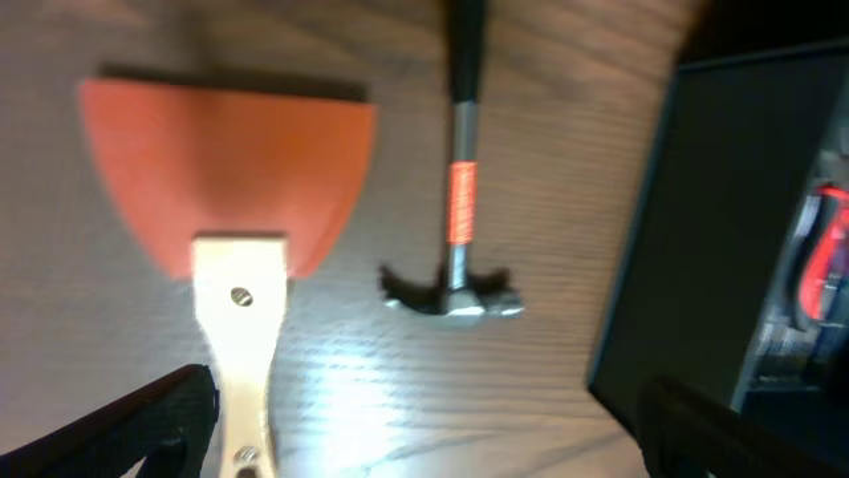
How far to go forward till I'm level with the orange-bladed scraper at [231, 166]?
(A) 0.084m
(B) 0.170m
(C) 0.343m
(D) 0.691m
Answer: A
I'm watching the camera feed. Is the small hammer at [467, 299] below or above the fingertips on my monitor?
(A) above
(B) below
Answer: A
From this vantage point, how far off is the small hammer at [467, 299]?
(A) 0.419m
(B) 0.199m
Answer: B
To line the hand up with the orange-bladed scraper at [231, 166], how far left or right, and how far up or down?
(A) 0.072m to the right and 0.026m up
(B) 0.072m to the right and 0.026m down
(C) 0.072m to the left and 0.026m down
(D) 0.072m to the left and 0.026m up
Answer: D
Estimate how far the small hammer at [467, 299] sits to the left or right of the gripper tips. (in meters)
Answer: 0.019m to the right.
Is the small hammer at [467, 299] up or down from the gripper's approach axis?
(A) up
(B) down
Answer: B
